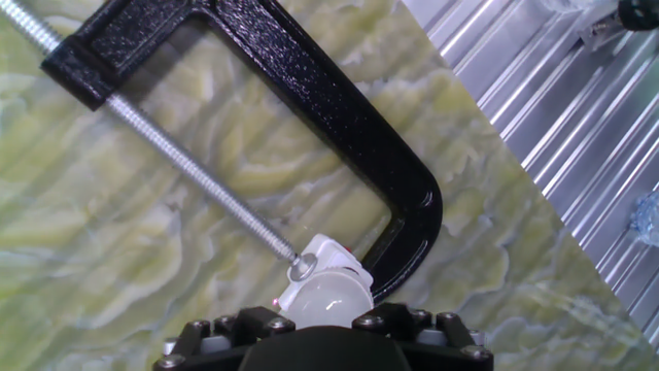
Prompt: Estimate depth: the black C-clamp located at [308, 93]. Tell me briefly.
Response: Roughly 33.5 cm.

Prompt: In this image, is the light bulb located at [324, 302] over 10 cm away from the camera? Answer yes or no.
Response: Yes.

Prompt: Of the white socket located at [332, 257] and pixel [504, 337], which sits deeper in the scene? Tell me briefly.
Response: pixel [504, 337]

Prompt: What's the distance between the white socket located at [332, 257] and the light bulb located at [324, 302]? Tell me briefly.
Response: Just about 9.9 cm.

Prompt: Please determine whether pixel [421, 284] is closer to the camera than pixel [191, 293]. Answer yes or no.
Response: No.

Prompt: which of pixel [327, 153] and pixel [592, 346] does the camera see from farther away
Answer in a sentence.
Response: It would be pixel [592, 346].

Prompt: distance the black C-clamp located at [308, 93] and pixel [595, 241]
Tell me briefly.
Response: 35.3 cm or so.

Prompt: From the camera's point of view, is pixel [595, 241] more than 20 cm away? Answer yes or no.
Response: Yes.

